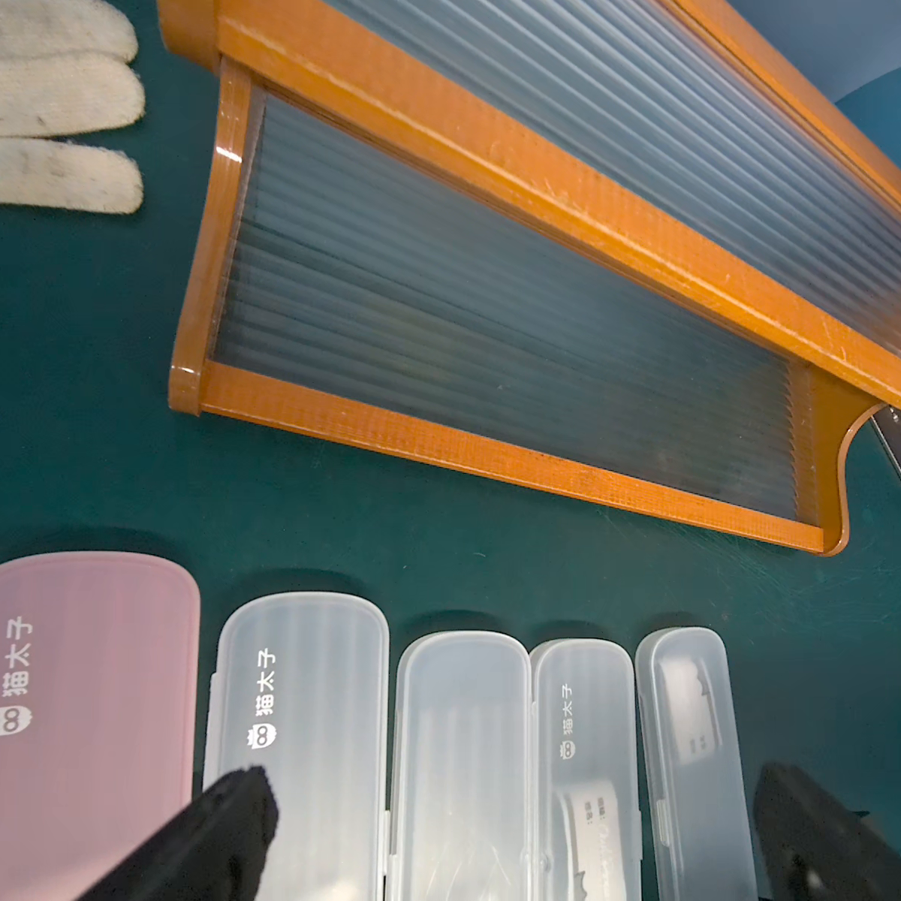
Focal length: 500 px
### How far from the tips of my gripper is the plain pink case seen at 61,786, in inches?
My estimate: 7.5 inches.

